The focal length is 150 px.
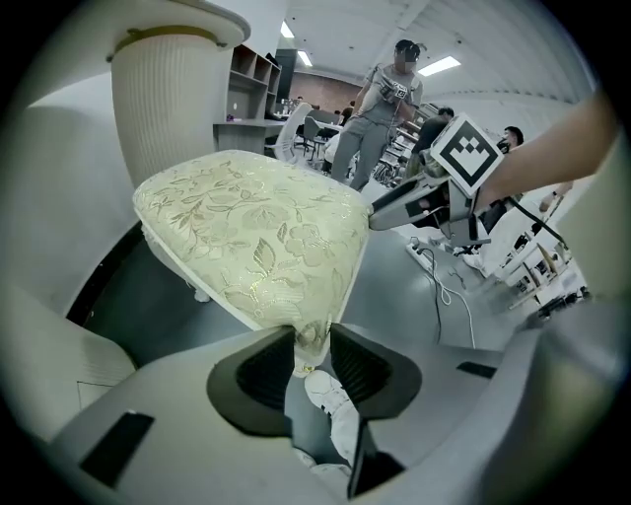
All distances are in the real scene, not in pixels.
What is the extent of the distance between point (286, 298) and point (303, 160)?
3245 millimetres

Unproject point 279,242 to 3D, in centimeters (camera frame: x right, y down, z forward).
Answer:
(-2.9, -1.0, 12.8)

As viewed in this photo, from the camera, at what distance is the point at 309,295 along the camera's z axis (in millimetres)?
112

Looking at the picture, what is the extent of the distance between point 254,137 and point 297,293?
3.623 feet

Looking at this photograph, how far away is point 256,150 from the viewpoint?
0.87 metres

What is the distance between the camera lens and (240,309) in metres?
0.10

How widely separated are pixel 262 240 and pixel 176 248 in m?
0.09

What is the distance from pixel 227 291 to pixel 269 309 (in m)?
0.04

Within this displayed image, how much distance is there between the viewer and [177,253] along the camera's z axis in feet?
0.37

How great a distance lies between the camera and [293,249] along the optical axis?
5.01 inches

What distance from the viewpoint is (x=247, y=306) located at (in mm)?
103

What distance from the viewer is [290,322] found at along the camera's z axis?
102mm

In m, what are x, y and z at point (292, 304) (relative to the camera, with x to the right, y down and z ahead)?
(-0.015, 0.038, 0.107)

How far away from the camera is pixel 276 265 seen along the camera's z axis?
0.12m

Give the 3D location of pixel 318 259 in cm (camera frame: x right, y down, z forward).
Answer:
(0.6, 0.5, 12.7)

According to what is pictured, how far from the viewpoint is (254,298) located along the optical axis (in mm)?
104
